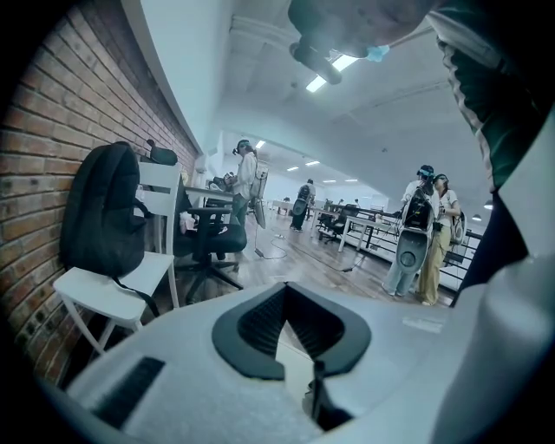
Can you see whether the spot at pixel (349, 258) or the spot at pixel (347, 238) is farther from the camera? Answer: The spot at pixel (347, 238) is more distant.
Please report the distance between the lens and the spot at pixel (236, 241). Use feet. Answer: About 2.6 ft from the camera.
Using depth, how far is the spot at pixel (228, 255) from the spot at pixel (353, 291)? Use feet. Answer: It comes to 4.9 ft.
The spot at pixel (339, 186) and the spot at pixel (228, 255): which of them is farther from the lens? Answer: The spot at pixel (339, 186), by depth.
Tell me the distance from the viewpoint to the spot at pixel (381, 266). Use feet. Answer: Maybe 6.4 ft.
